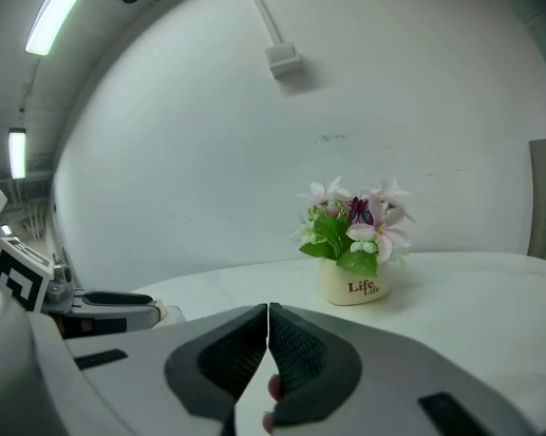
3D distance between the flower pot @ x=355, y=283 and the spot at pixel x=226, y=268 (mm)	392
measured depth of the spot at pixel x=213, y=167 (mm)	465
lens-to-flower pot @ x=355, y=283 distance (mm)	207
